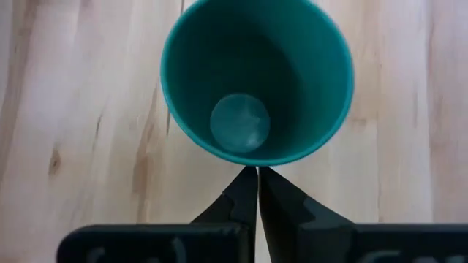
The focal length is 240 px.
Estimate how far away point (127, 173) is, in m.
0.183
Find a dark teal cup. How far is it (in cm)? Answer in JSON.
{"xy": [257, 76], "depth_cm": 14.3}
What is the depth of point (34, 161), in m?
0.180
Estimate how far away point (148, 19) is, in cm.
20.0
